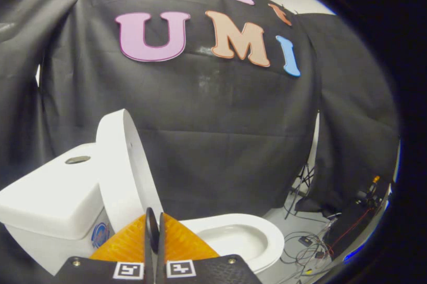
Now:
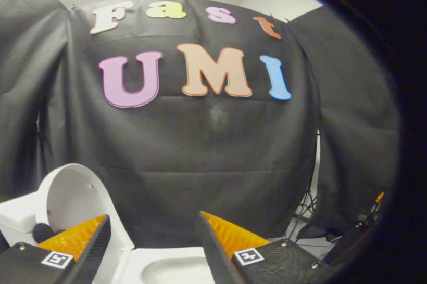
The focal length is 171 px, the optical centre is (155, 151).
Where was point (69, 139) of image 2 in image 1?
[76, 93]
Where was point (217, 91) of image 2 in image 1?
[241, 57]
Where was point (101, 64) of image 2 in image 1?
[119, 18]
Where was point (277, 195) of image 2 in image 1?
[285, 162]
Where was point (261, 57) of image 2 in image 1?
[276, 37]
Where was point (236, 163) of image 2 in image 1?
[255, 127]
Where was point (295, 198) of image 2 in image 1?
[297, 169]
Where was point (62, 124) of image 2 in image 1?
[70, 76]
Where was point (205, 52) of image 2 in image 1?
[231, 21]
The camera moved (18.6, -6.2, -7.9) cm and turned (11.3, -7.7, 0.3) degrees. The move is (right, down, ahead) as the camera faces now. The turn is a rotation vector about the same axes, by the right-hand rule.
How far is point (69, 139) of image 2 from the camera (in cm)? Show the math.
Match in image 1: (76, 93)
Lens distortion: too large to triangulate
Depth by eye: about 75.1 cm
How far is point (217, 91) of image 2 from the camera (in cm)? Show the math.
Match in image 1: (241, 57)
Lens distortion: too large to triangulate
Depth by eye: about 69.8 cm
